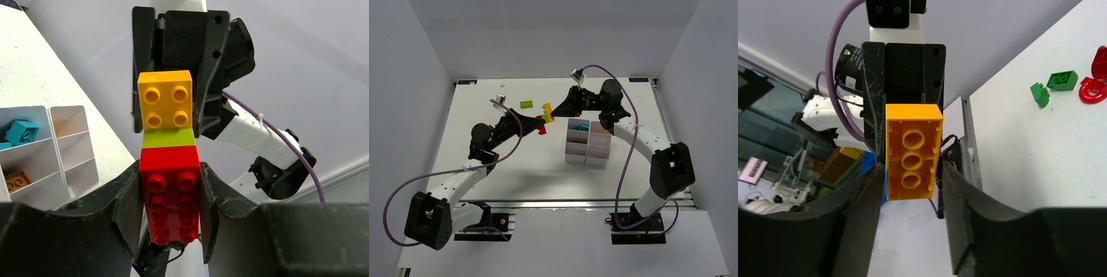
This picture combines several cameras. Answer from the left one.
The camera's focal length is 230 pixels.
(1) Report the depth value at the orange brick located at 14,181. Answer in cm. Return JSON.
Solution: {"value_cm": 35.8}
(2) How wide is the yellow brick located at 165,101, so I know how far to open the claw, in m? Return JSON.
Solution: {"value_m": 0.031}
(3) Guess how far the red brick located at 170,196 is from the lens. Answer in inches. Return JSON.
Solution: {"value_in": 5.1}
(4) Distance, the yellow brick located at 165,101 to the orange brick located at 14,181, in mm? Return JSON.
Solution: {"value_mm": 352}
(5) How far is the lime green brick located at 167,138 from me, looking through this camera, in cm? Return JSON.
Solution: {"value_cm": 13.9}
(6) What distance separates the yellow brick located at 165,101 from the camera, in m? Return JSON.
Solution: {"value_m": 0.134}
